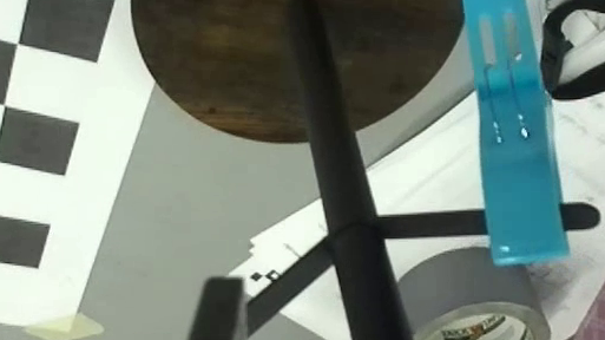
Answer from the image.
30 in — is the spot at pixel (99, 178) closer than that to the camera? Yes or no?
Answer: Yes
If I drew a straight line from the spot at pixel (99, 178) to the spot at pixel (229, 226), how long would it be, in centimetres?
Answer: 8.5 cm
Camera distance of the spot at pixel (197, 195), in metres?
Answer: 0.511 m
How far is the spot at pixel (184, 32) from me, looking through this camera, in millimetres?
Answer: 421 mm
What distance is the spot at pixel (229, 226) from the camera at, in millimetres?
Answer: 531 mm
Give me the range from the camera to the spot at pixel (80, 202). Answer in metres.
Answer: 0.505 m
